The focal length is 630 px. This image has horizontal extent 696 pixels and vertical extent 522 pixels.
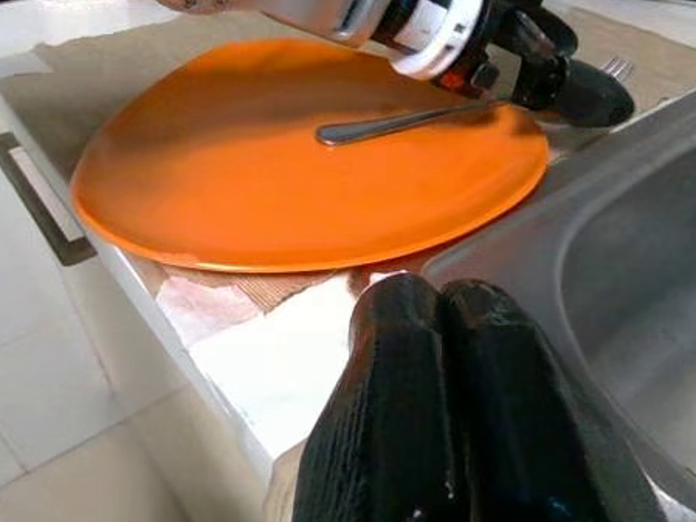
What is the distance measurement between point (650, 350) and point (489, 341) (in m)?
0.434

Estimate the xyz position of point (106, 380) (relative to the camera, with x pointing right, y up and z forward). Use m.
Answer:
(-0.429, -0.211, 1.124)

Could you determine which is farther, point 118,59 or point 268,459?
point 118,59

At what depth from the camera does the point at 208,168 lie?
327 mm

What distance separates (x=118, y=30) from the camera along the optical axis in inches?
20.13

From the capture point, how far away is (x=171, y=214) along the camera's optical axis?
0.298 m

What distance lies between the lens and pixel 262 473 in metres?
0.210

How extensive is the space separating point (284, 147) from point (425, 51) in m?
0.093

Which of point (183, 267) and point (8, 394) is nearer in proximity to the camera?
point (183, 267)

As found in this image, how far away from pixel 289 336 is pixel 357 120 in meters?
0.156

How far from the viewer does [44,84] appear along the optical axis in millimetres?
431

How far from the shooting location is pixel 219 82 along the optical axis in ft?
1.259

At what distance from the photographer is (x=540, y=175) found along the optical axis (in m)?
0.298

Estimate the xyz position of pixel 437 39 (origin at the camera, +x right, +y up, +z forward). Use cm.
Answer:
(4.3, 10.7, 29.1)

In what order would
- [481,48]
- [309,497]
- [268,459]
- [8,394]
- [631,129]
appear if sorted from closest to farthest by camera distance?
[309,497]
[268,459]
[481,48]
[631,129]
[8,394]

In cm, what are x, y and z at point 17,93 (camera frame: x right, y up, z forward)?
(-22.0, 11.2, 42.1)

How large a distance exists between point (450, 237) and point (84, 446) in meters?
1.110

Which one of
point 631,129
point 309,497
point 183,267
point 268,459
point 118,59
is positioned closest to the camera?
point 309,497

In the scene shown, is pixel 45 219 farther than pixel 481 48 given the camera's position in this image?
Yes

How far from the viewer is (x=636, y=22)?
498mm

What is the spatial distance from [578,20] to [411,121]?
25.3 cm

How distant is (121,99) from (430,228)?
248 mm

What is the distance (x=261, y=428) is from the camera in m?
0.218
